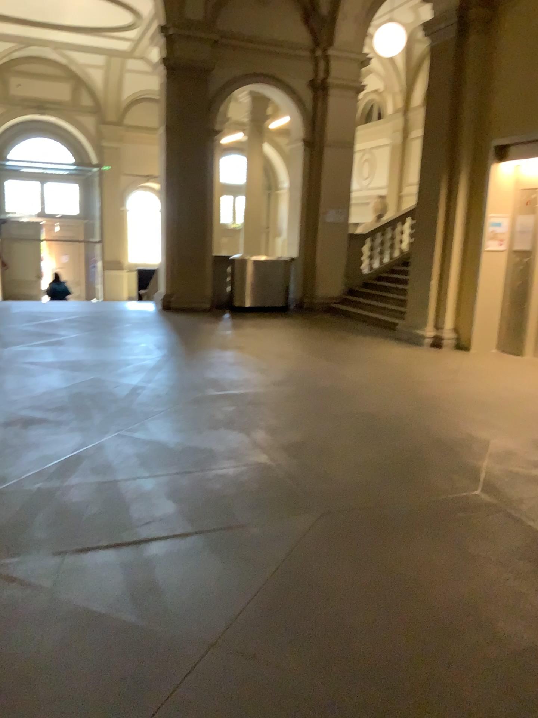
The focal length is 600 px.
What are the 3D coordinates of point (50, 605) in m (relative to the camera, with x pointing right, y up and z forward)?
(-0.84, -0.95, 2.29)

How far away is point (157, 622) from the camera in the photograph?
2219 millimetres

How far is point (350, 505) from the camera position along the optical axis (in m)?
3.26

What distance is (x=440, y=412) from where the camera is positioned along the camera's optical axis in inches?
196

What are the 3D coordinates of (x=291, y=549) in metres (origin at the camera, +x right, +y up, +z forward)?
(0.10, -0.89, 2.76)

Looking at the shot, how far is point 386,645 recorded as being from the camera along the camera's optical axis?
2146 millimetres

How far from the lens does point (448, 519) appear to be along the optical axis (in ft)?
10.3

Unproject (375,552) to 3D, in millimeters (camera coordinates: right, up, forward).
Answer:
(487, -904, 2773)

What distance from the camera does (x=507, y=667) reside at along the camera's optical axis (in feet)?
6.75

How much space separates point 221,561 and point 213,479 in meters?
0.90

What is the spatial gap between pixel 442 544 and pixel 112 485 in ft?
5.91

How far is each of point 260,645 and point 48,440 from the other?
2.47 meters

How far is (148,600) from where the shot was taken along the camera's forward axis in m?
2.35

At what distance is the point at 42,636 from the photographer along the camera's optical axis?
2.12 meters

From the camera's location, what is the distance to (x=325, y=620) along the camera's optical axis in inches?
89.4

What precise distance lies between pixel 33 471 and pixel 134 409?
1.30 metres
